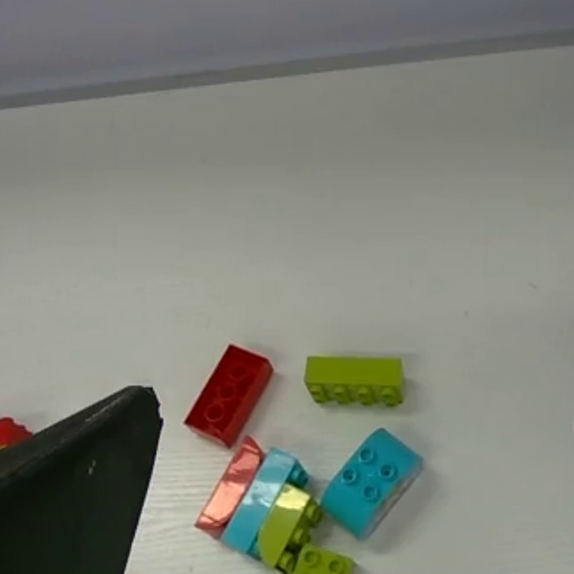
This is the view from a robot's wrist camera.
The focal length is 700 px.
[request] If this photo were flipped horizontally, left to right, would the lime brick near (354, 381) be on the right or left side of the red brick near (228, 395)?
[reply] Left
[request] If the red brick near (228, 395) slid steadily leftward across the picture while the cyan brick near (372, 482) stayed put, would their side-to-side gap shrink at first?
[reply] No
